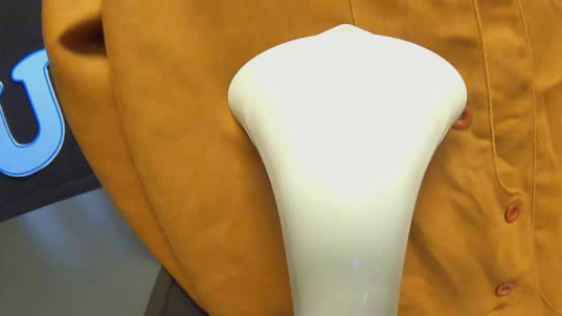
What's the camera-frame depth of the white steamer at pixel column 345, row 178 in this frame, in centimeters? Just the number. 11.1
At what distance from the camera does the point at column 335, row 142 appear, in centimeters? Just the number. 11.8
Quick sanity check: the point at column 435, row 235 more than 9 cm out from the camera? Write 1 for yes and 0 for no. 1
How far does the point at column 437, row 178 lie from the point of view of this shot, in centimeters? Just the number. 18.0
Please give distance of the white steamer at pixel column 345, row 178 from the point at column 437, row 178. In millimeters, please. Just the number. 97
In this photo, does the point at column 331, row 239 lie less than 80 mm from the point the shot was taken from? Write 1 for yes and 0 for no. 0
